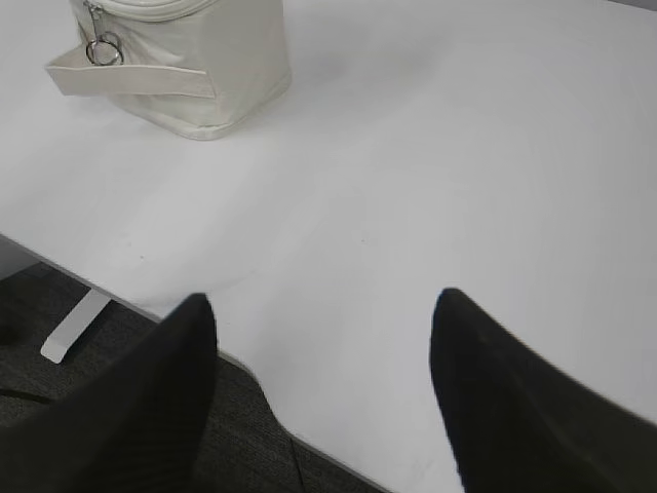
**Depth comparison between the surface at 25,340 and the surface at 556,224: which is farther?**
The surface at 25,340

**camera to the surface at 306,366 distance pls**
35.4 centimetres

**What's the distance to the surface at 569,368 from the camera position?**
33.9 centimetres

